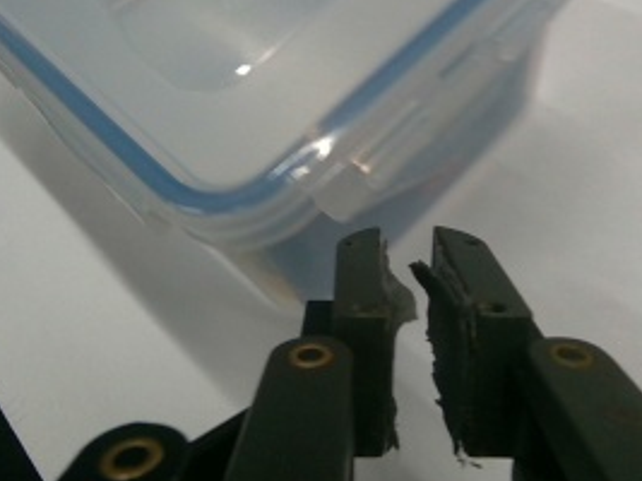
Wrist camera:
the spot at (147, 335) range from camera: 0.17 metres
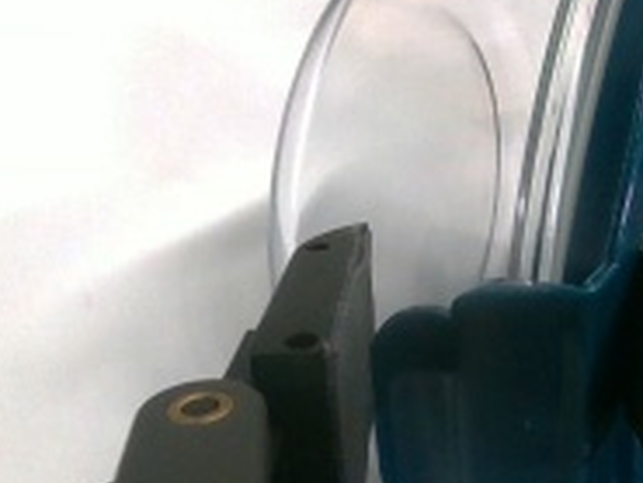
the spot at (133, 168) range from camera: 0.18 metres
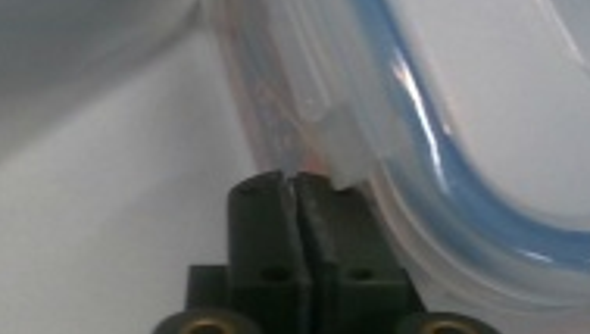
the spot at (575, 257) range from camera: 0.09 metres
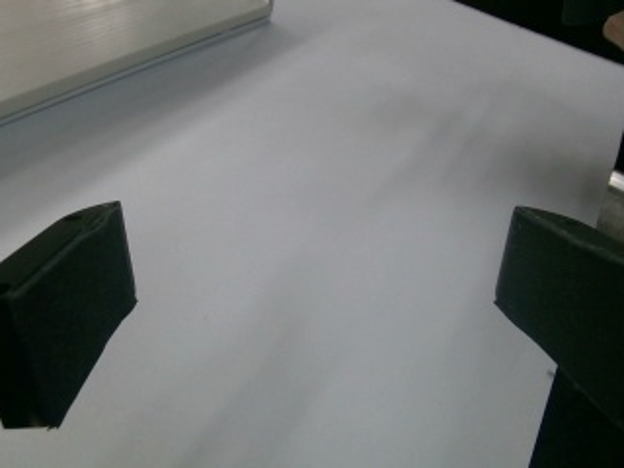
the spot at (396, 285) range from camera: 0.22 metres
